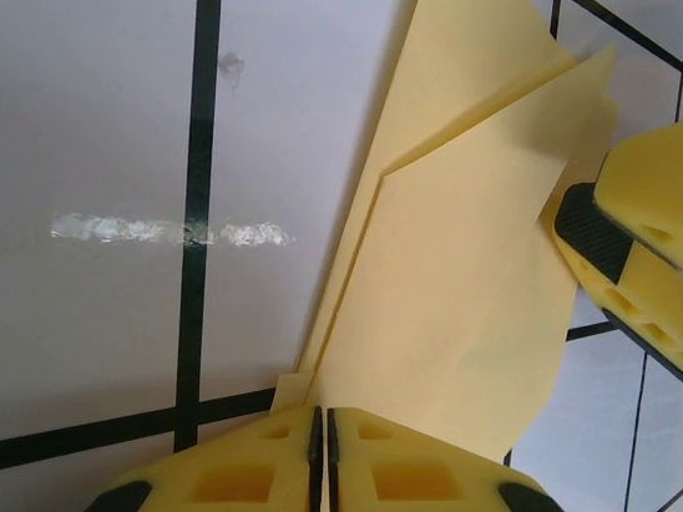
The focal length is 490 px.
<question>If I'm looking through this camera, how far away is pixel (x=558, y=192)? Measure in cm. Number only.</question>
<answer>14.5</answer>
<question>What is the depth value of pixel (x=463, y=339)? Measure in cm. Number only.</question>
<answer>12.4</answer>
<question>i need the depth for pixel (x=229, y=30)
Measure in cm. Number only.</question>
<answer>7.5</answer>
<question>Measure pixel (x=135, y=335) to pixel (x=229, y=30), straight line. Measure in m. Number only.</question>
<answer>0.049</answer>
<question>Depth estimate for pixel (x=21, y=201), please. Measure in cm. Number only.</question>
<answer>6.0</answer>
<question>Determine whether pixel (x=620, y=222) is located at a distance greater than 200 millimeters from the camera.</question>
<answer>no</answer>
